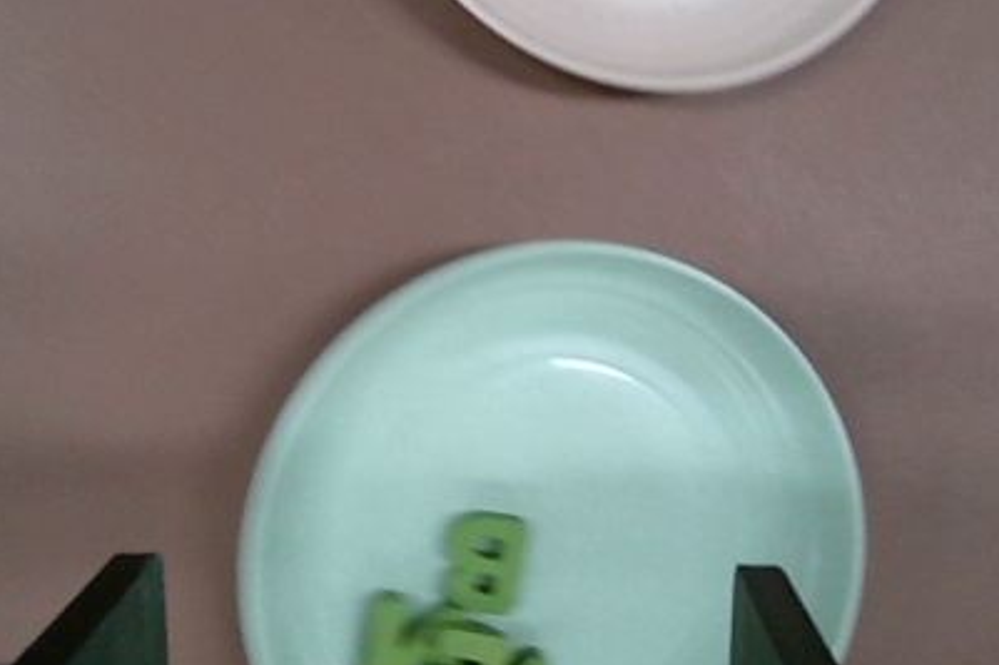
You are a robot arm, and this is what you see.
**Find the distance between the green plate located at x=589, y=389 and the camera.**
31.5 centimeters.

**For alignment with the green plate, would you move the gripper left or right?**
Right.

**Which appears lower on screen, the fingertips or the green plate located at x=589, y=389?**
The fingertips.

